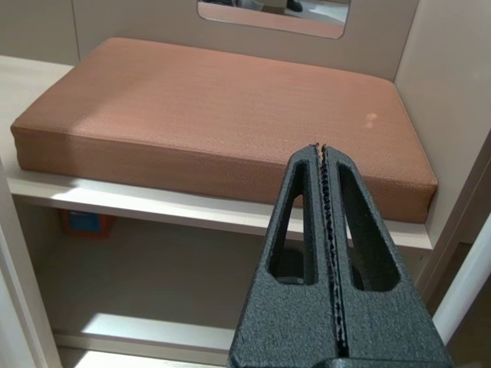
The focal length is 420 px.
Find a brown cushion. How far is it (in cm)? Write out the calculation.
Position in the image: (225, 101)
Endpoints: (37, 98), (424, 153)
Span in pixels = √((424 - 37)² + (153 - 98)²) = 391 px
Physical span ≈ 66.7 cm
Distance from the camera = focal length × physical span / span in pixels = 420 × 66.7 / 391 = 71.6 cm
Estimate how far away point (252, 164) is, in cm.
66.5
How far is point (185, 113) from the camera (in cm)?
73.2
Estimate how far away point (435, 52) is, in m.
0.780
